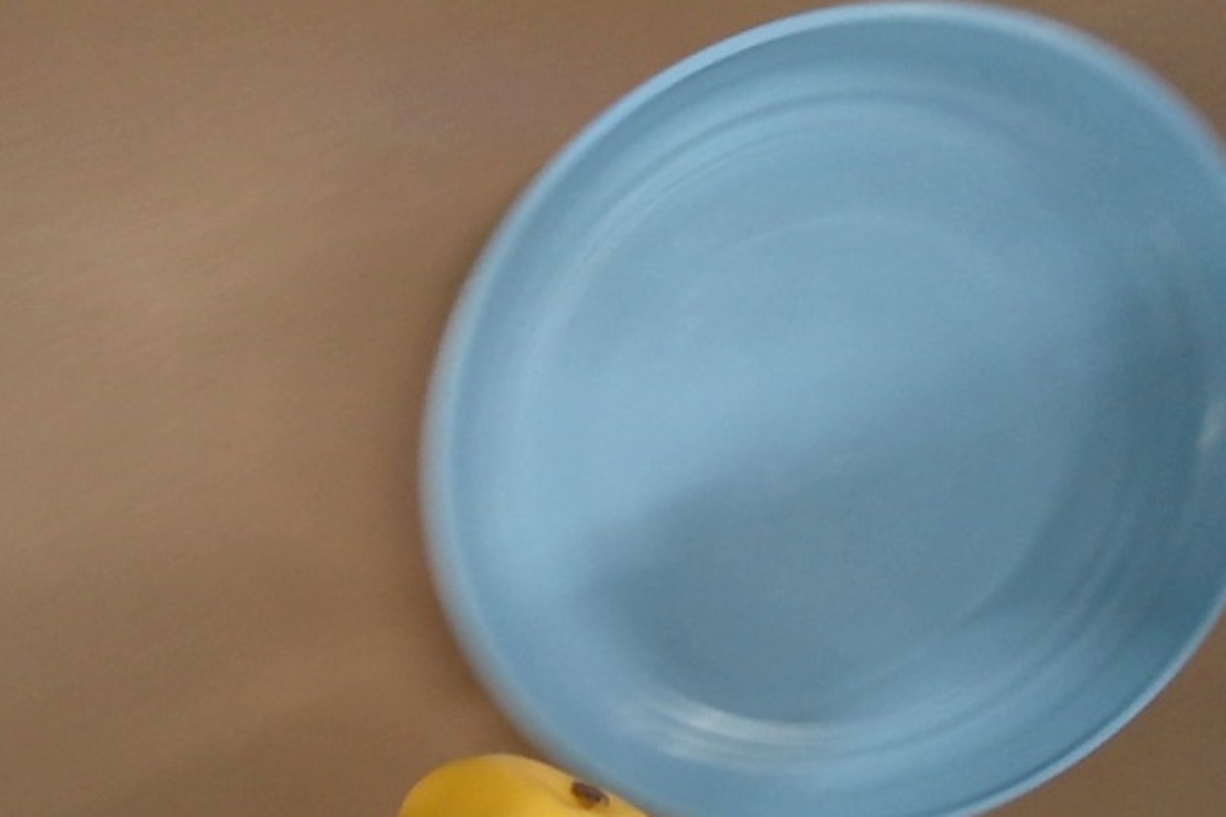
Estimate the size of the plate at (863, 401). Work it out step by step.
Physical size ~ 20.3 cm
Edges: (538, 744), (1181, 101)
Size in pixels = sqrt((1181 - 538)**2 + (744 - 101)**2) = 909 px
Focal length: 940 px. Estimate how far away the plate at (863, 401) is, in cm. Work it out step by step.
Distance = focal length * physical size / size in pixels = 940 * 20.3 / 909 = 21.0 cm
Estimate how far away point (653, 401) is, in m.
0.23
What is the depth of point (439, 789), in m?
0.14
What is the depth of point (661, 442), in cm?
22.9
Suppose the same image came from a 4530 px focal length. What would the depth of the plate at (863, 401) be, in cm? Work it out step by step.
Distance = focal length * physical size / size in pixels = 4530 * 20.3 / 909 = 101.2 cm
